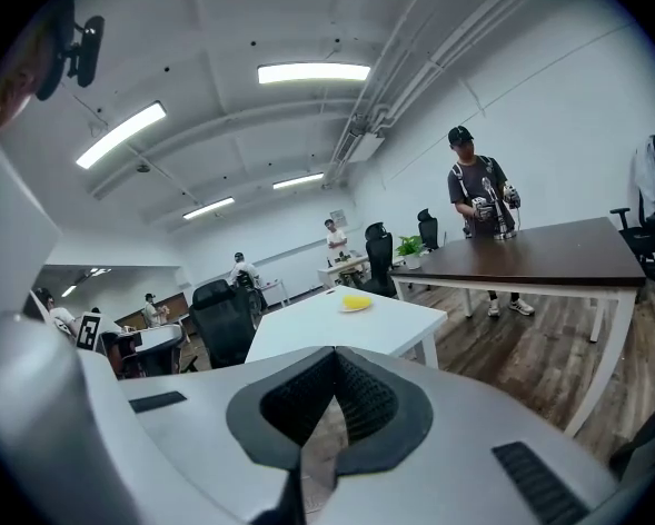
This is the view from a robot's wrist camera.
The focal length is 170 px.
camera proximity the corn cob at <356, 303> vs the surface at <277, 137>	The corn cob at <356, 303>.
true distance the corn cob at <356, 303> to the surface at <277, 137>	12 feet.
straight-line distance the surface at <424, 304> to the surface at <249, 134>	13 feet.
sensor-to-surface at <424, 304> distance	6 feet.
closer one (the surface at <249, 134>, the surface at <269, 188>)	The surface at <249, 134>.
